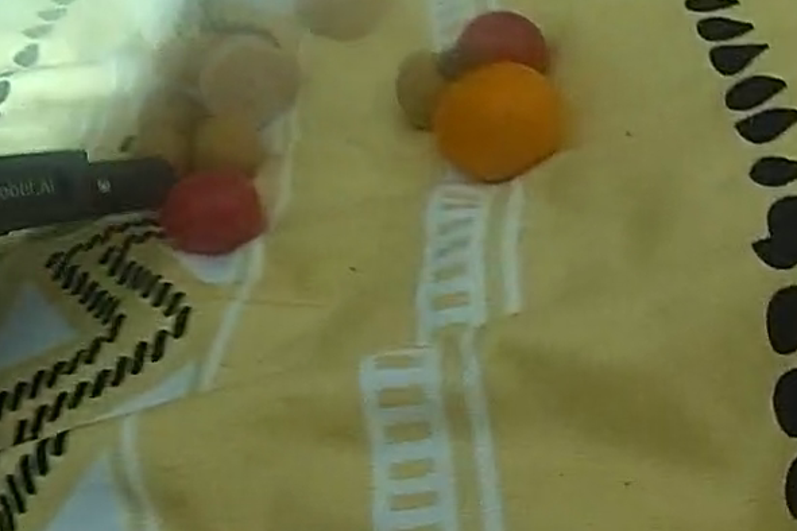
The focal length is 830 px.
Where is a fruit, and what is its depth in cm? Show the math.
Location: (215, 208)
Edges: (167, 234), (257, 190)
Size in the image = √((257 - 167)² + (234 - 190)²) = 100 px
True size ≈ 3.2 cm
Distance from the camera = focal length × true size / size in the image = 830 × 3.2 / 100 = 26.6 cm
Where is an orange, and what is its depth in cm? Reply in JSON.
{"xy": [499, 117], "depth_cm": 21.6}
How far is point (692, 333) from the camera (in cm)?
16.0
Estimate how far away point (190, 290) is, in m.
0.250
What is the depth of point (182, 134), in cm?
30.3
